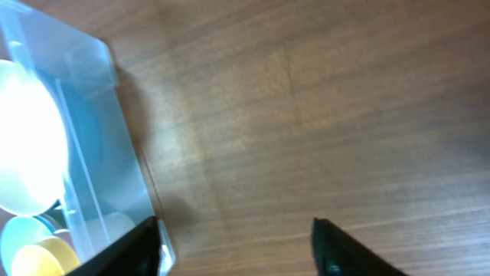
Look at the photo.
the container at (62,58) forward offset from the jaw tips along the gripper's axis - 21.2 centimetres
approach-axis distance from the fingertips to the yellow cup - 10.0 centimetres
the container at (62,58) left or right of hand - left
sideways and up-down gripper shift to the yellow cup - 19.9 centimetres left; 14.3 centimetres down
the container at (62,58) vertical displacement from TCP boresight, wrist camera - 3.7 centimetres up
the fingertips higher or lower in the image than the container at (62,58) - lower
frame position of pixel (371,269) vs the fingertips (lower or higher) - lower
